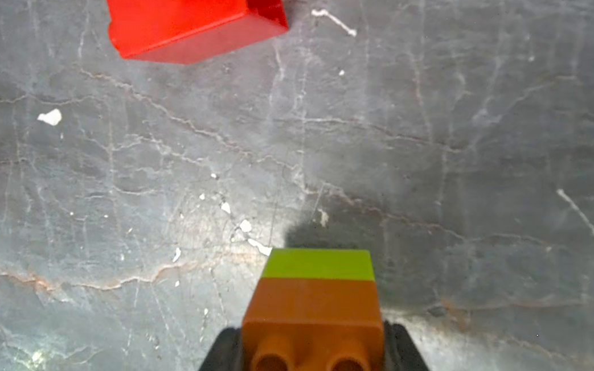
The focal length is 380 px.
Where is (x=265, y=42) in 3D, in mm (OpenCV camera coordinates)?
(-10, -43, 119)

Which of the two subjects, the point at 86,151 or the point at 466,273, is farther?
the point at 86,151

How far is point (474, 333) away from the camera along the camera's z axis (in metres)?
0.120

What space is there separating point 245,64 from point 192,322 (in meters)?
0.091

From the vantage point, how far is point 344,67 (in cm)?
11.3

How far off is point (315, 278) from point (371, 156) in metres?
0.038

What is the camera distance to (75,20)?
0.139 metres

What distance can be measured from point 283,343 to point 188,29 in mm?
71

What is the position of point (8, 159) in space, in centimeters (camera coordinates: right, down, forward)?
(-11.9, -1.1, 16.2)

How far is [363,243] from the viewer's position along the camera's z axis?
0.124 meters

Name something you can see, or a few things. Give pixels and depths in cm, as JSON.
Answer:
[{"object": "lime green brick", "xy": [319, 267], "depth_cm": 11.1}]

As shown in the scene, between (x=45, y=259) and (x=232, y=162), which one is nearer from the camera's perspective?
(x=232, y=162)

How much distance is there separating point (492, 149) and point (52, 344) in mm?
187

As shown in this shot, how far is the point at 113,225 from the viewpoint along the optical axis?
15.3 centimetres

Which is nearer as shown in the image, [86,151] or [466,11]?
[466,11]

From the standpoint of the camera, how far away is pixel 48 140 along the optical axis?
0.154 metres

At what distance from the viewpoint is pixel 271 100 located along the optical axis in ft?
0.403

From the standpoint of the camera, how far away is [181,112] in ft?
0.438
